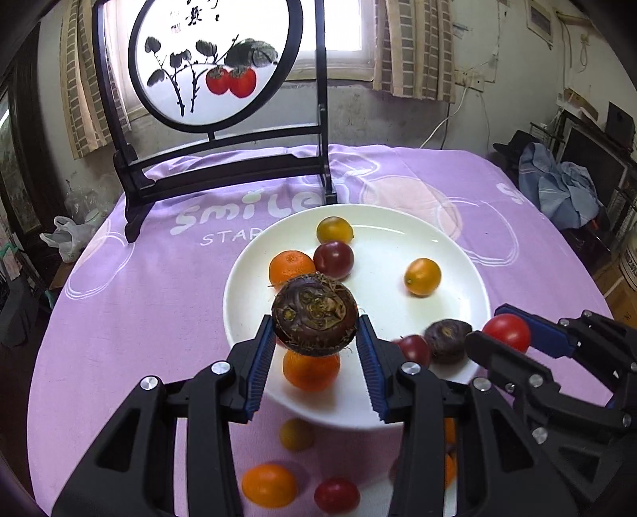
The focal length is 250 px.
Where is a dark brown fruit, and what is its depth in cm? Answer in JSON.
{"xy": [315, 311], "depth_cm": 10.7}
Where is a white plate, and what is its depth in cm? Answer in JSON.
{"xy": [390, 238], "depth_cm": 28.9}
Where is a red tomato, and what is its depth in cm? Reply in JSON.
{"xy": [509, 329], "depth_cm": 9.2}
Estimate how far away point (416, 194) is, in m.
0.358
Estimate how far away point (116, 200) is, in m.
0.899
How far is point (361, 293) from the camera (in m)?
0.245
